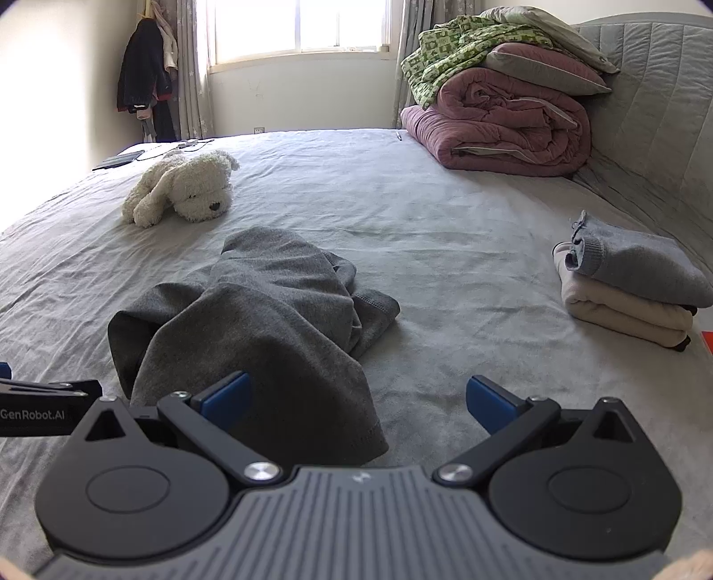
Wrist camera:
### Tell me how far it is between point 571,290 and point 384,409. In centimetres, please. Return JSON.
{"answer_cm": 25.5}

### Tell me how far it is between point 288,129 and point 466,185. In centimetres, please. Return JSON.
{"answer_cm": 205.1}

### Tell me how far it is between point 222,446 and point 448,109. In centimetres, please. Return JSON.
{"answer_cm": 95.3}

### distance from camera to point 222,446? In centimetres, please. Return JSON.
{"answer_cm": 6.3}

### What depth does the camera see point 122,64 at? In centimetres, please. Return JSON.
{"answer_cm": 149.9}

